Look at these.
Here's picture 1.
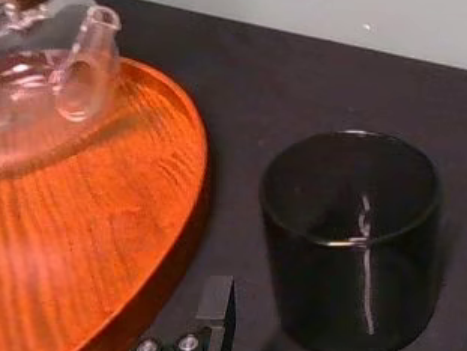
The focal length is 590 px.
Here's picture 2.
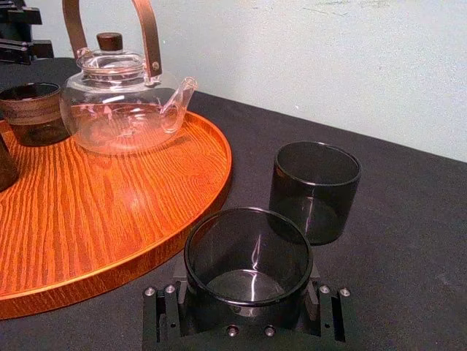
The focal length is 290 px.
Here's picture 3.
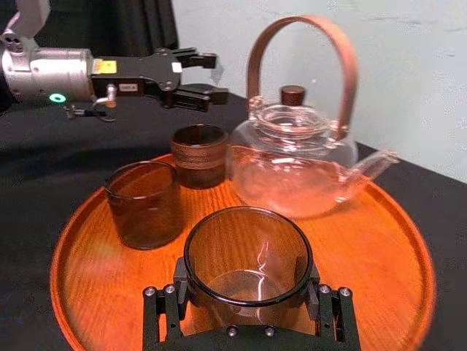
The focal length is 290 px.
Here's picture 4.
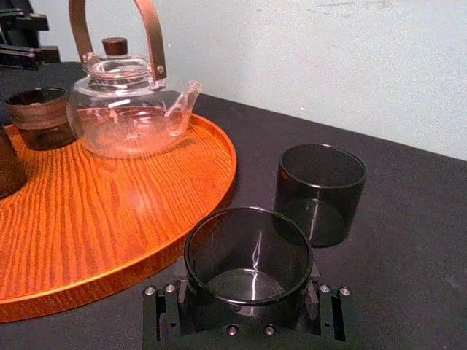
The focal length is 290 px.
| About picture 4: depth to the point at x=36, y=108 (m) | 0.325 |
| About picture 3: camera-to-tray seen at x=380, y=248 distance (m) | 0.267 |
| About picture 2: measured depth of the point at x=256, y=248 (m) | 0.188 |
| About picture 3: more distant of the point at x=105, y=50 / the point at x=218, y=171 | point at x=105, y=50 |
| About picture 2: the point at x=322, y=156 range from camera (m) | 0.256 |
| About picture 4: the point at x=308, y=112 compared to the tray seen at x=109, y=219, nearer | tray seen at x=109, y=219 |
